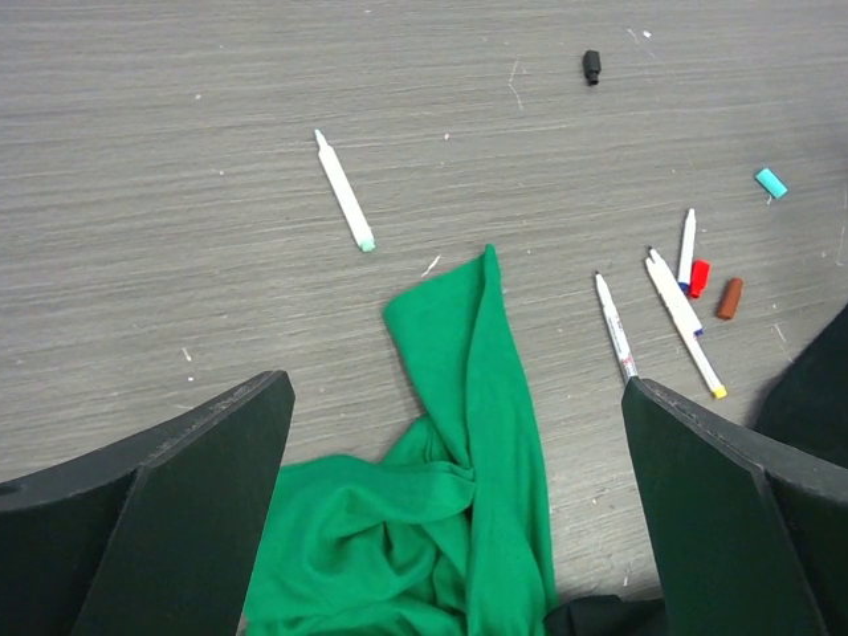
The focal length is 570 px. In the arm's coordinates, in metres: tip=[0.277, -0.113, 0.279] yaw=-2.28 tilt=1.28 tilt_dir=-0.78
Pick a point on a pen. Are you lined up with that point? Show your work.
Pen: pixel (329, 159)
Where the gripper would land, going straight down: (380, 487)
Gap right in the picture: about -0.051 m
Gap up in the picture: about 0.251 m
Picture right, in the arm's axes = (cos(yaw), sin(yaw)) = (cos(-2.28), sin(-2.28)) = (-0.651, -0.759)
Picture up, in the arm's axes = (-sin(yaw), cos(yaw)) = (0.759, -0.651)
Move = gap right * picture right + gap up * picture up = -0.051 * (-0.651, -0.759) + 0.251 * (0.759, -0.651) = (0.224, -0.125) m
Target = tip + move = (0.277, -0.113) + (0.224, -0.125) = (0.501, -0.238) m
Distance to move = sqrt(0.224^2 + (-0.125)^2) = 0.257 m
Lined up (within 0.02 m)? 0.257 >= 0.02, so no
